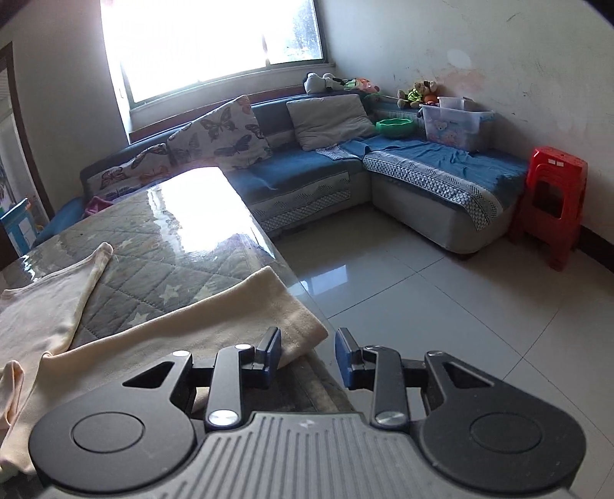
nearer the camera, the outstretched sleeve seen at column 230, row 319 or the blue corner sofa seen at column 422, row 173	The outstretched sleeve
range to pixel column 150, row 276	0.9 ft
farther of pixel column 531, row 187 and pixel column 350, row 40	Pixel column 350, row 40
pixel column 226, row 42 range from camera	6.9 ft
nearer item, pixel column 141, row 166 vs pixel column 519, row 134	Pixel column 519, row 134
